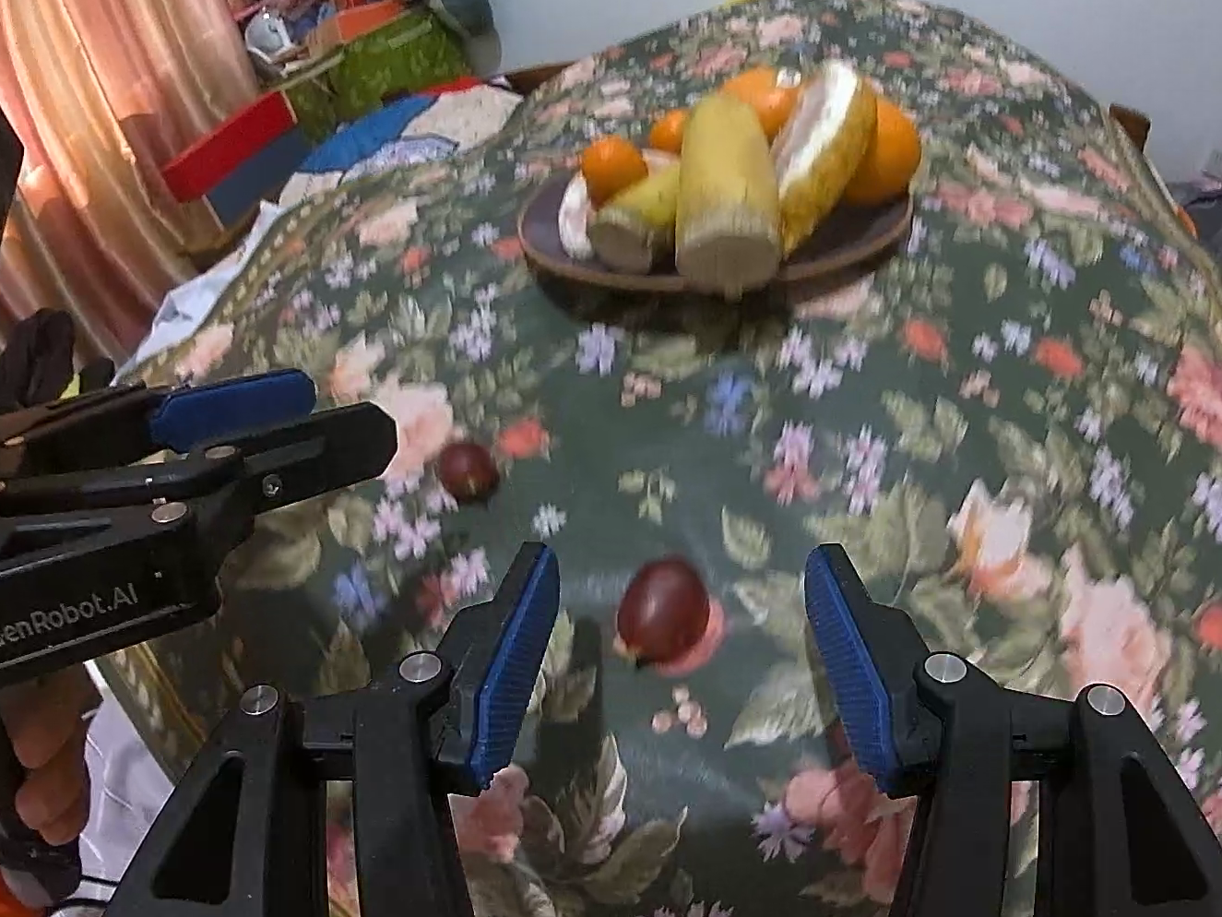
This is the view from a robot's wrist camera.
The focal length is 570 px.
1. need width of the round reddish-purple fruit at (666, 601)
Roughly 2.4 centimeters
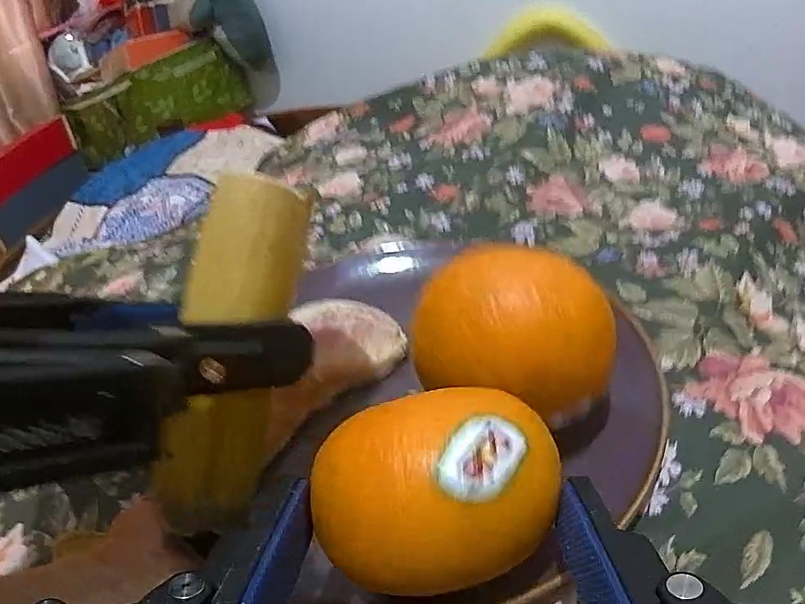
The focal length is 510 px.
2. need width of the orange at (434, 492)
Roughly 5.7 centimeters
